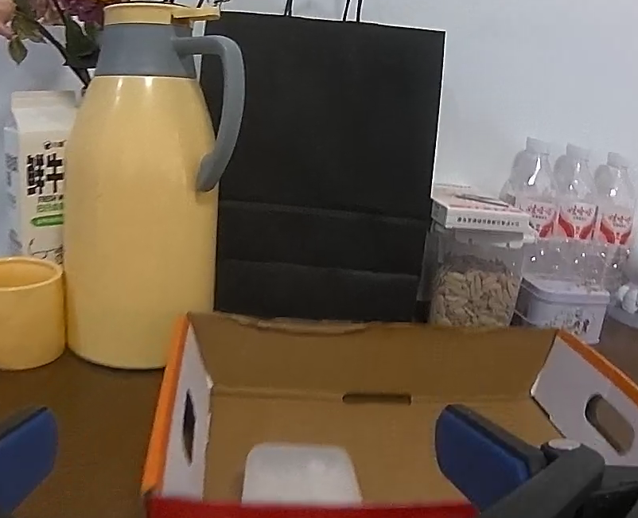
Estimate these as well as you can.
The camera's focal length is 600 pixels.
Note to self: check how much farther pixel (480, 297) is from the camera than pixel (572, 508). No need to be exact. Tell me briefly. Answer: Compared with pixel (572, 508), pixel (480, 297) is farther from the lens by 563 millimetres.
Give me the depth of pixel (34, 455). No need to be exact. Tell me briefly. Answer: Pixel (34, 455) is at a depth of 116 millimetres.
Compare the depth of pixel (84, 41) and pixel (386, 309); which is closer to the camera? Tell me briefly. Answer: In the comparison between pixel (84, 41) and pixel (386, 309), the closer to the camera is pixel (84, 41).
What distance separates pixel (148, 316) from the camera? No need to be exact. Tell me briefly. Answer: The distance between the lens and pixel (148, 316) is 483 millimetres.
I need to know if pixel (84, 240) is closer than 1100 millimetres to the camera. Reply YES or NO. Answer: YES
